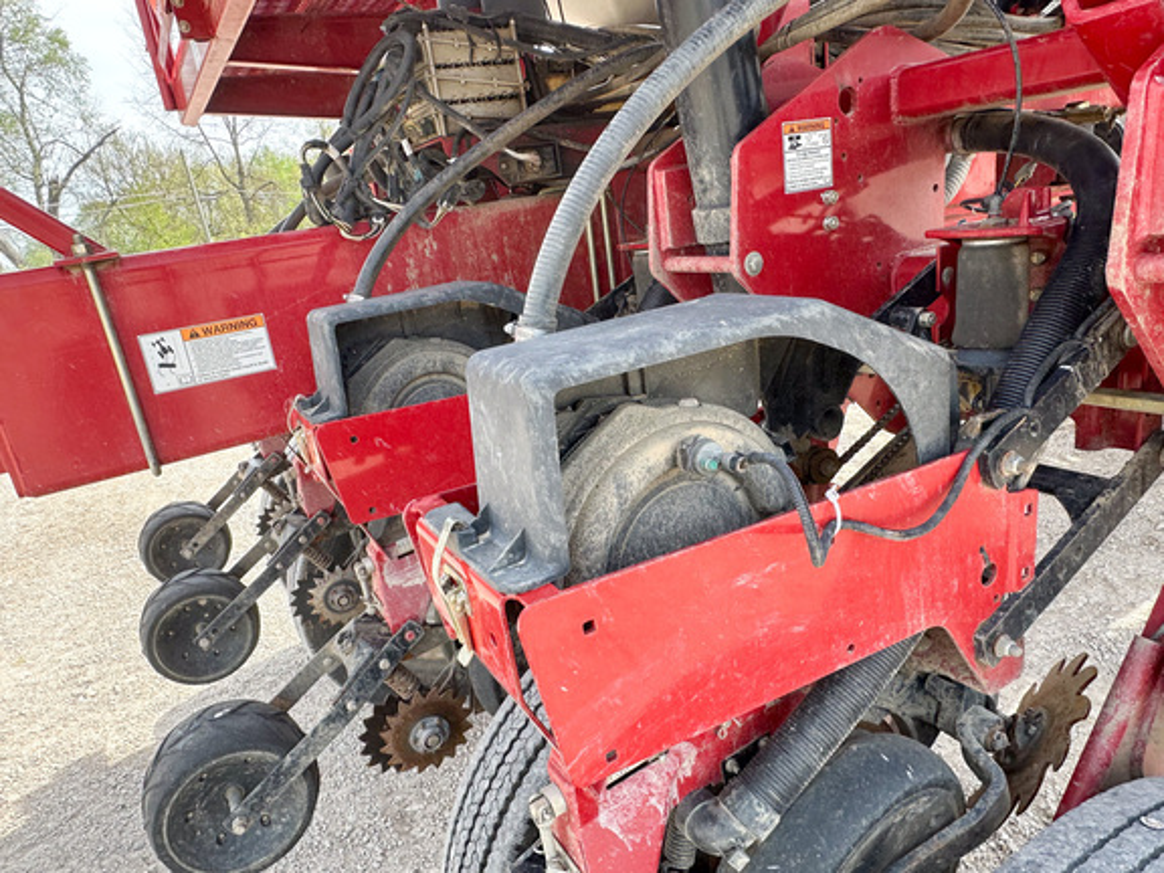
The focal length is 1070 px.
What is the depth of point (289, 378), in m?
2.161
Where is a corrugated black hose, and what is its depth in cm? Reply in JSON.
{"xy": [1082, 245], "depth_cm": 131.6}
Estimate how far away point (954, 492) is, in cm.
116.4
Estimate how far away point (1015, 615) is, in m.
1.261
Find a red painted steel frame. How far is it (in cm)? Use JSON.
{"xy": [750, 615], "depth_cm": 107.9}
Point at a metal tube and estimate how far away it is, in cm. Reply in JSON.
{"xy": [118, 356], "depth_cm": 194.6}
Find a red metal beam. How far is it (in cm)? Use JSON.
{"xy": [995, 77], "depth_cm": 139.7}
